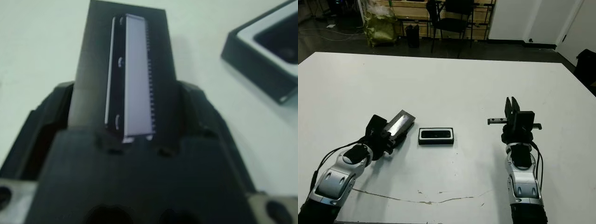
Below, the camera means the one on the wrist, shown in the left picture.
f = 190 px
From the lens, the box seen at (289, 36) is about 12 cm away.
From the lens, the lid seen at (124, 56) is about 10 cm away.
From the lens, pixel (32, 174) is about 6 cm away.
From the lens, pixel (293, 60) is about 11 cm away.
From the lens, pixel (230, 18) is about 16 cm away.
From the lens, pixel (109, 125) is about 8 cm away.
